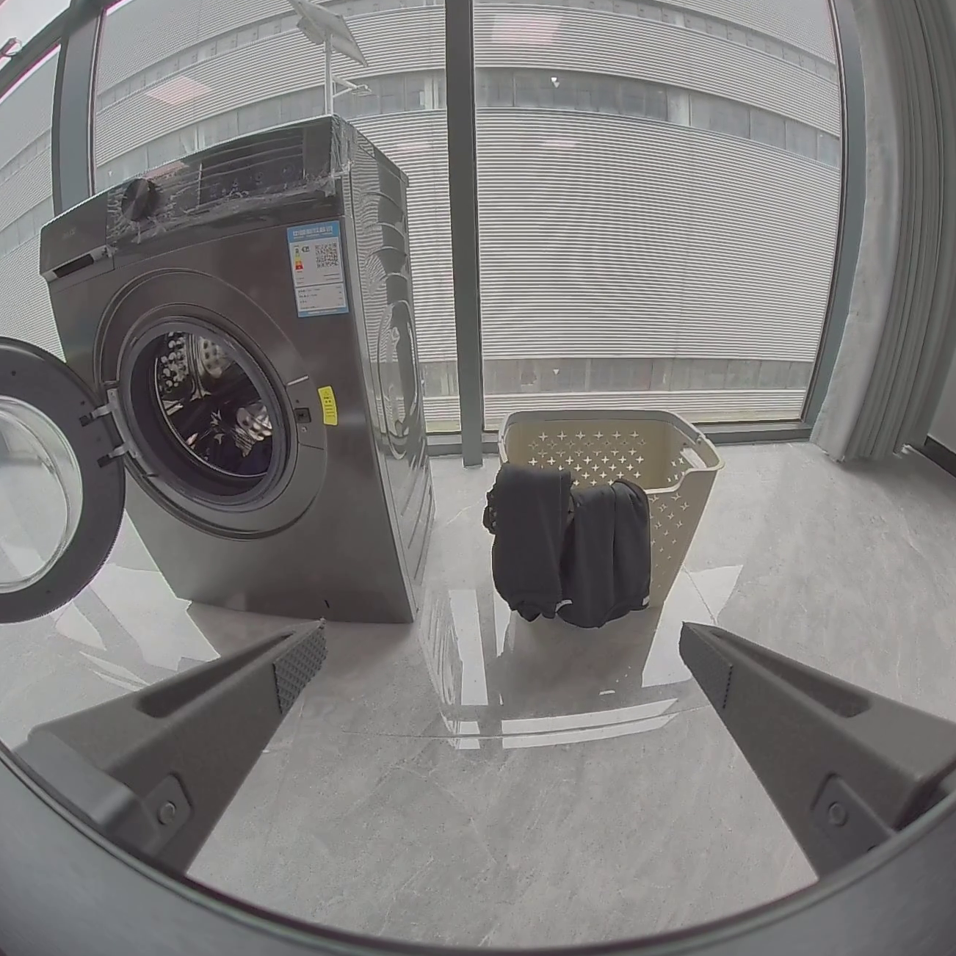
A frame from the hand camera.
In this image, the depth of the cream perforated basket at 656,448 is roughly 31.2 in.
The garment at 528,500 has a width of 4.1 in.
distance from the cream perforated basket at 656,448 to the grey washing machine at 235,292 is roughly 32.1 in
